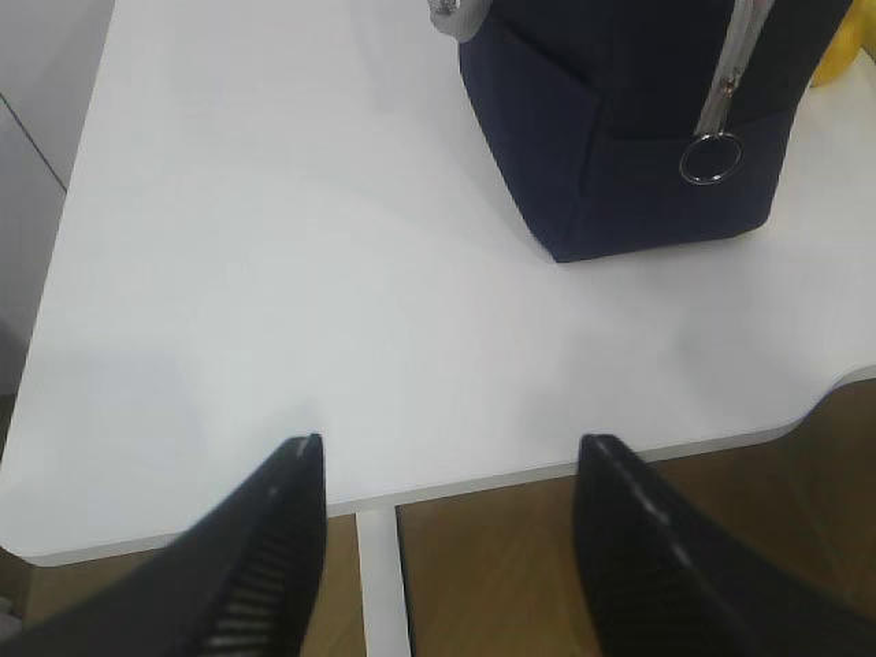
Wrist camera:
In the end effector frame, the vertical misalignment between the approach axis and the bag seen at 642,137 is 25 mm up.
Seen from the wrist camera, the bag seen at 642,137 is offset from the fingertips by 111 mm right.
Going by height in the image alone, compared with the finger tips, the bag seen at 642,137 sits higher.
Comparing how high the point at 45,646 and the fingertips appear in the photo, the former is lower.
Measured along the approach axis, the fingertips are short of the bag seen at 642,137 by 289 mm.
